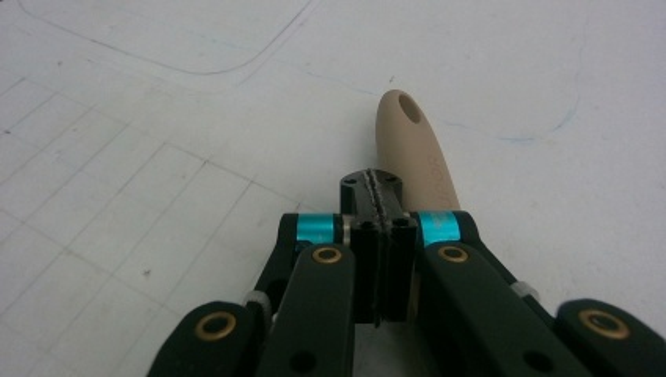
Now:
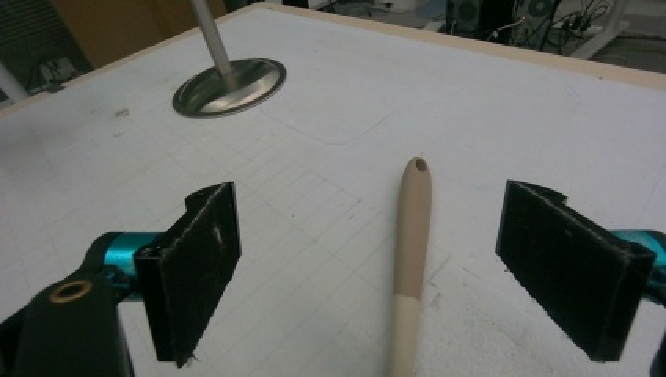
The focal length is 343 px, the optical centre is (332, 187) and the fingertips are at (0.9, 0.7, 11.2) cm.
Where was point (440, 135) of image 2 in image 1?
[413, 41]
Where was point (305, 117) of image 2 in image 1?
[134, 19]
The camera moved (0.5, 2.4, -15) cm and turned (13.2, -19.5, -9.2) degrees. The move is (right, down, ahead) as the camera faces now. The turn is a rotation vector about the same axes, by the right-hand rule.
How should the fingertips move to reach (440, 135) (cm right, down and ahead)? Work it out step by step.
In image 1: (413, 41)
Lens distortion: small
With the camera's turn undone = (413, 41) rotated by (-13.2, 19.5, 9.2) degrees = (561, 138)
Parallax in x = 561 − 440 = 121 px
Pixels from centre = 561 − 332 = 229 px
Depth = (focal length × move right − pixels from centre × move ahead) ÷ parallax = (343 × 0.5 − 229 × (-15)) ÷ 121 = (171.5 − (-3435)) ÷ 121 = 3606.5 ÷ 121 = 29.8 cm
Right of the camera = (x − centre x) × depth ÷ focal length = (440 − 332) × 29.8 ÷ 343 = 9.4 cm
Down from the camera = (y − centre y) × depth ÷ focal length = (135 − 187) × 29.8 ÷ 343 = -4.5 cm
From the fingertips = (right, down, depth) − fingertips = (9.4, -4.5, 29.8) − (0.9, 0.7, 11.2) = (8.5, -5.2, 18.6) cm
Between the fingers? no
